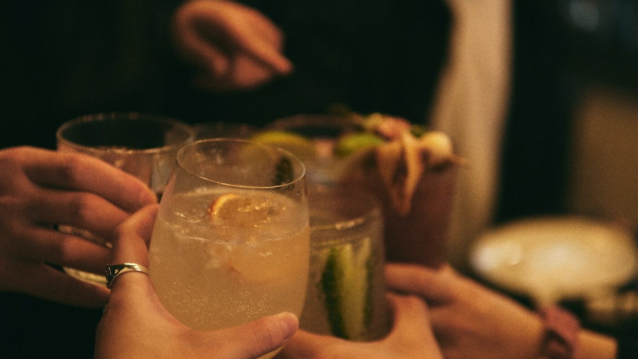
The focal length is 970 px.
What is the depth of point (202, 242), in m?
0.49
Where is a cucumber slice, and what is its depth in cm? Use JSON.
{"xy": [349, 289], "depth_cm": 56.2}
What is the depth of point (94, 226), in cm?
54.4
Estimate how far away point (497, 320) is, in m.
0.67
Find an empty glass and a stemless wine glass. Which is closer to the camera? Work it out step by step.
Empty glass: at (125, 152), depth ≈ 55.8 cm
Stemless wine glass: at (231, 236), depth ≈ 48.9 cm
Compare the depths: 48.9 < 55.8
Answer: stemless wine glass
